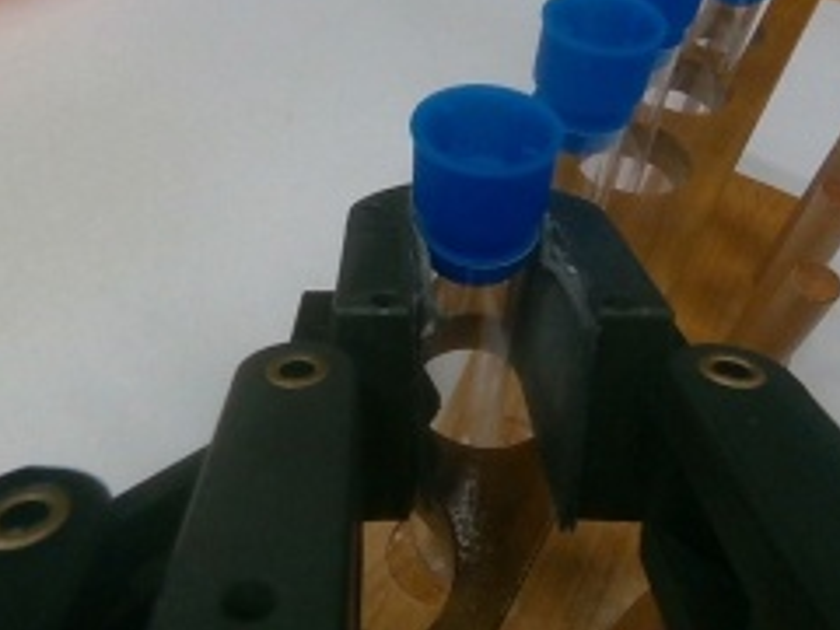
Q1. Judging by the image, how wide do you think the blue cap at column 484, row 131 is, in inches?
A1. roughly 0.5 in

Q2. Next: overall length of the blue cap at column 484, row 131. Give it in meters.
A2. roughly 0.021 m

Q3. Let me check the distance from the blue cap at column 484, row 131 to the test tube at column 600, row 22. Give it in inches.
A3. roughly 0.8 in

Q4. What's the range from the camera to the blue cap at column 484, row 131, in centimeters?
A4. roughly 8.0 cm

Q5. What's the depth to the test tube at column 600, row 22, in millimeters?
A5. roughly 85 mm

